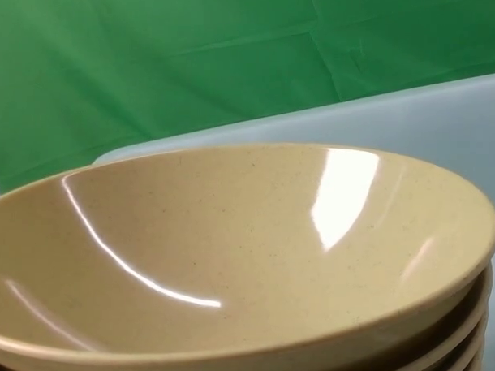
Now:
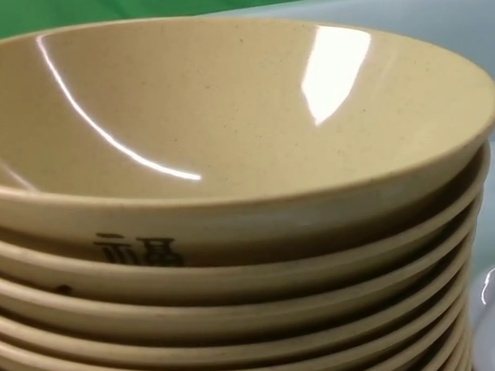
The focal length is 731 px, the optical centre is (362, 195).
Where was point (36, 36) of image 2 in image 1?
[62, 176]
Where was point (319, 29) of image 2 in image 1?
[329, 151]
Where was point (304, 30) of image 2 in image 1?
[313, 152]
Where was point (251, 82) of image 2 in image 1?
[264, 204]
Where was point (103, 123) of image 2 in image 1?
[126, 253]
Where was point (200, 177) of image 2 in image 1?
[220, 302]
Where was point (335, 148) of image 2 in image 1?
[346, 265]
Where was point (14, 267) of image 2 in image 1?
out of view
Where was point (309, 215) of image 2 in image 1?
[324, 356]
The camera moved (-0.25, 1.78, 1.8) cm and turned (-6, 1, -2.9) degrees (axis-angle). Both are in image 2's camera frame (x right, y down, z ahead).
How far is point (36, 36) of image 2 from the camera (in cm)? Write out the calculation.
Same point in image 1: (62, 176)
Lens distortion: small
Without the rotation = (62, 176) rotated by (6, -1, 2.9) degrees = (47, 83)
Parallax in y = 83 − 36 = 47 px
Pixels from centre = 83 − 195 = -112 px
Depth = (focal length × move down − pixels from centre × move ahead) ÷ parallax = (731 × 1.78 − (-112) × 1.8) ÷ 47 = (1301.18 − (-201.6)) ÷ 47 = 1502.78 ÷ 47 = 32.0 cm
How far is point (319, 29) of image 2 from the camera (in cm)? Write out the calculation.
Same point in image 1: (329, 151)
Lens distortion: small
Without the rotation = (329, 151) rotated by (6, -1, 2.9) degrees = (320, 71)
Parallax in y = 71 − 29 = 42 px
Pixels from centre = 71 − 195 = -124 px
Depth = (focal length × move down − pixels from centre × move ahead) ÷ parallax = (731 × 1.78 − (-124) × 1.8) ÷ 42 = (1301.18 − (-223.2)) ÷ 42 = 1524.38 ÷ 42 = 36.3 cm
